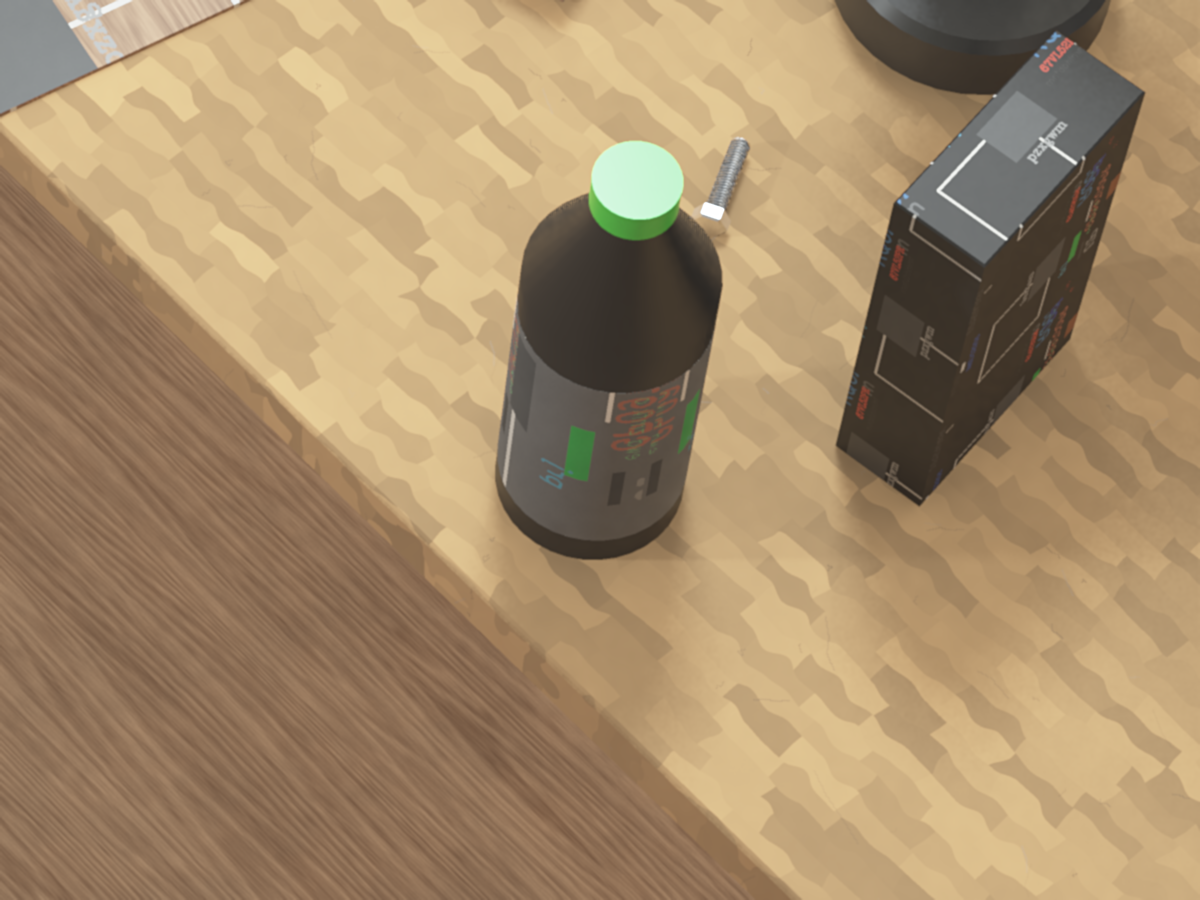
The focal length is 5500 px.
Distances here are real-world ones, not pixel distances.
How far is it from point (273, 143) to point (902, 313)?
0.899 feet

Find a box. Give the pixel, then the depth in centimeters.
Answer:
[987,266], 183.3 centimeters

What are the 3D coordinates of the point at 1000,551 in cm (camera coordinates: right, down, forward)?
(14.4, 3.6, 197.0)

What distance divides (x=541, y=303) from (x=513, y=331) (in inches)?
1.80

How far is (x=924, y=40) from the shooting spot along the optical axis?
2.037 m

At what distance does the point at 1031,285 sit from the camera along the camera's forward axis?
1.906 m

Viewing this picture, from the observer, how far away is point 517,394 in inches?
74.50

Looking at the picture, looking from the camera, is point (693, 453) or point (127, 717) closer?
point (693, 453)

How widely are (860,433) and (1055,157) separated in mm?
158

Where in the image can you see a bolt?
(722,190)

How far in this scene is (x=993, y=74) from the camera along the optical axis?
6.719ft

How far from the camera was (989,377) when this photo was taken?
1.940 metres

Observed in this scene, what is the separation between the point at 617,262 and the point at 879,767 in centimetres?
22.5

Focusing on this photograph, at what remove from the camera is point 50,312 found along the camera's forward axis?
2.841m

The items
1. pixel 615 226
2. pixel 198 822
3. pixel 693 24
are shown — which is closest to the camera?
pixel 615 226

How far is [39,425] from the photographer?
9.214 feet

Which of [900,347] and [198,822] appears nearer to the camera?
[900,347]

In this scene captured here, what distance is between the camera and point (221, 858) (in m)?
2.699

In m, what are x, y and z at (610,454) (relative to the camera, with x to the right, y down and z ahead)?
(0.004, 0.002, 1.888)
